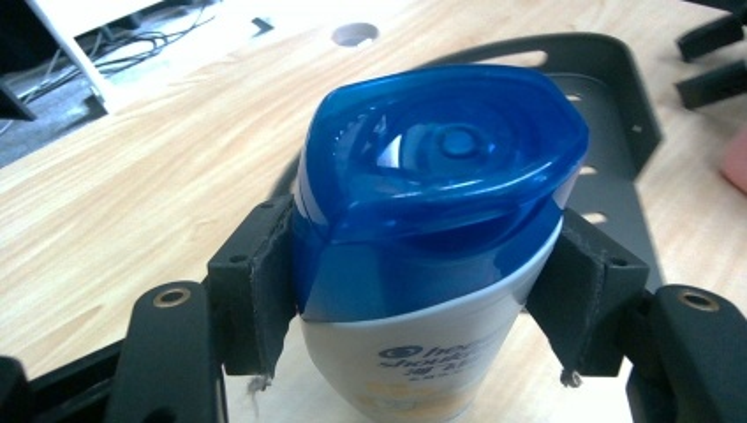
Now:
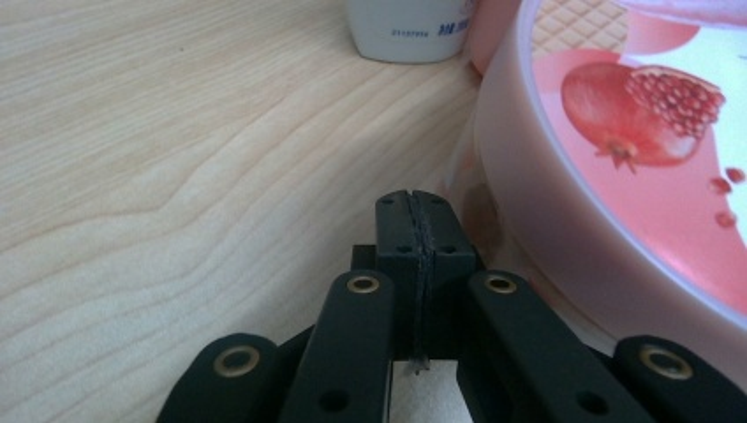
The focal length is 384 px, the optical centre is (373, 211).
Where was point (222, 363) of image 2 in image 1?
on the gripper
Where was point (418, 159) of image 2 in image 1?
out of view
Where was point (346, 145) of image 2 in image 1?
out of view
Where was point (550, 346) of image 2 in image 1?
on the gripper
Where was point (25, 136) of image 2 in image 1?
out of view
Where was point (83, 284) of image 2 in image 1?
out of view
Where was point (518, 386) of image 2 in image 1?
on the gripper
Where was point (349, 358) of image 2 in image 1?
on the gripper
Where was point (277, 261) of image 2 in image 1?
out of view
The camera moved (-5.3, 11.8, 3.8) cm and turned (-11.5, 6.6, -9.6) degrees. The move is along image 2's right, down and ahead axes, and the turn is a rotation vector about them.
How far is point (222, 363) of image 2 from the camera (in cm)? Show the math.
Match in image 1: it moves with the camera, so can't triangulate
Depth by eye ~ 5.6 cm
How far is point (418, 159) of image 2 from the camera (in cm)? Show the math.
Match in image 1: out of view, so can't triangulate
Depth by eye ~ 14.0 cm
